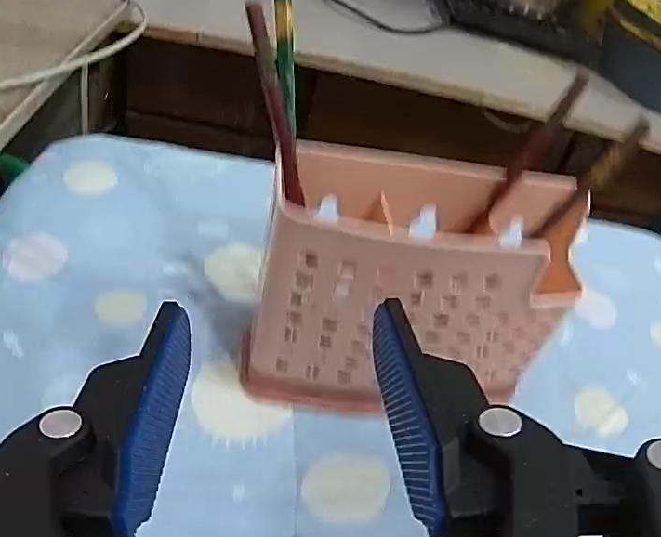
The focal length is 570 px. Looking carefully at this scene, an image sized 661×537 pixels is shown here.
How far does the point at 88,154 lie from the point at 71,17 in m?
0.19

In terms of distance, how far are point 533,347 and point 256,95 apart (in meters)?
0.60

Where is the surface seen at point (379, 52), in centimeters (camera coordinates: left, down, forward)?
(-6.6, -27.1, 68.7)

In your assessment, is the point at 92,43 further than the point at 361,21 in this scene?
No

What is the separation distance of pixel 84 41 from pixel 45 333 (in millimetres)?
317

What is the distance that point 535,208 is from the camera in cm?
33.1

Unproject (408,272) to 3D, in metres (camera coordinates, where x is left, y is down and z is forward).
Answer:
(-0.037, 0.002, 0.272)

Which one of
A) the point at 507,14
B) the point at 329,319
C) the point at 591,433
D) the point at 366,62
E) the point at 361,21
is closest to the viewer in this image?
the point at 329,319

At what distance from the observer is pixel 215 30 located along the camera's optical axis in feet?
2.08

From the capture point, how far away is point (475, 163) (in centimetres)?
86.3

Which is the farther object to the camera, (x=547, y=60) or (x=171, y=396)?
(x=547, y=60)

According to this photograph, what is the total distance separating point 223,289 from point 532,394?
23.3cm

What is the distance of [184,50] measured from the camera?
74.9 cm

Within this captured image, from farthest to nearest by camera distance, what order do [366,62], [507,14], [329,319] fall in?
[507,14] > [366,62] > [329,319]

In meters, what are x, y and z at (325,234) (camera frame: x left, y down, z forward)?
(0.002, -0.015, 0.257)

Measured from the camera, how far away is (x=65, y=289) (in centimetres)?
36.2

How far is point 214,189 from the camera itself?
47.9cm

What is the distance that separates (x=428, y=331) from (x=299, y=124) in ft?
1.85

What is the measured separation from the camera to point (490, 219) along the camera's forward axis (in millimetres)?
335

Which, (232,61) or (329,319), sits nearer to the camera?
(329,319)

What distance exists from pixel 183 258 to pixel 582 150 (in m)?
0.72

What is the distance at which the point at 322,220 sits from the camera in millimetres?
252

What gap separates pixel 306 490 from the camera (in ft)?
1.01
